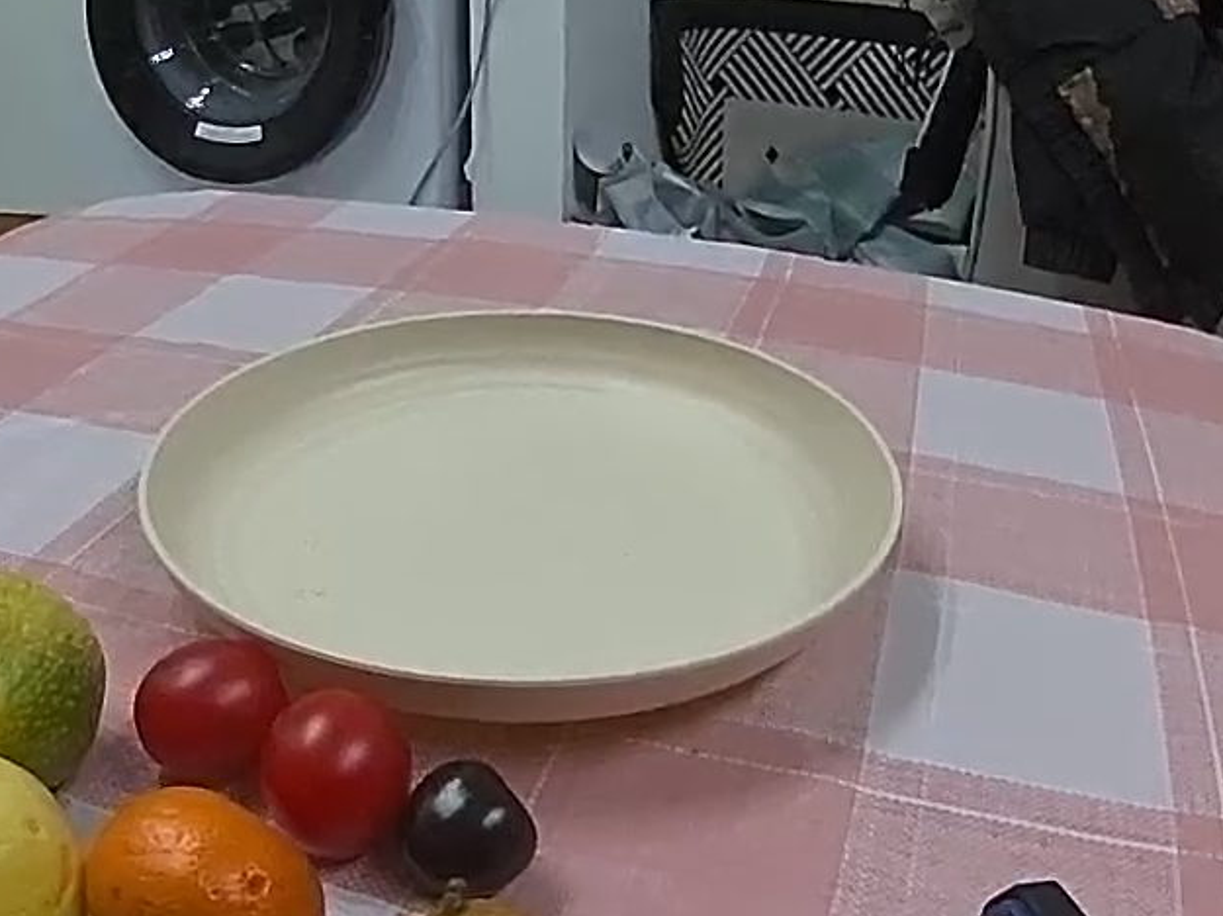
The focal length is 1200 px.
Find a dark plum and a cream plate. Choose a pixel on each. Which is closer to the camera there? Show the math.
Dark plum: at (468, 826), depth: about 20.5 cm
Cream plate: at (521, 513), depth: about 32.3 cm
Comparison: 20.5 < 32.3
Closer: dark plum
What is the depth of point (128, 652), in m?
0.279
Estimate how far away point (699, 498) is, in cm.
32.7
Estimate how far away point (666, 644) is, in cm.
27.2
